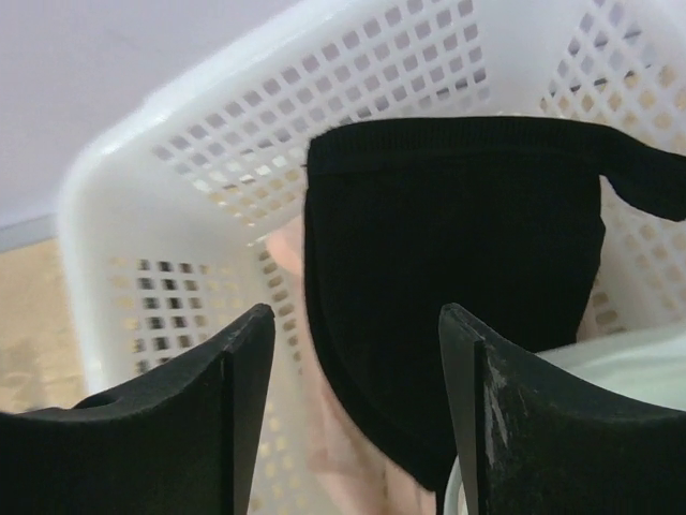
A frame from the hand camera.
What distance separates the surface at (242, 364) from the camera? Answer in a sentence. In this image, the depth of the surface at (242, 364) is roughly 10.7 cm.
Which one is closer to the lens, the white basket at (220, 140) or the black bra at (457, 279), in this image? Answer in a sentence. The white basket at (220, 140) and the black bra at (457, 279) differ in depth, and the closer of them is the black bra.
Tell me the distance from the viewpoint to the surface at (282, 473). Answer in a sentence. In camera coordinates, the surface at (282, 473) has a depth of 23.6 cm.
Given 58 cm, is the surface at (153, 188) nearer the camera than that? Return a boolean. True
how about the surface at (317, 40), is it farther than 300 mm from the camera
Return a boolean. False
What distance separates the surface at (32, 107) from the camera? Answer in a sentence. The surface at (32, 107) has a depth from the camera of 25.7 cm.
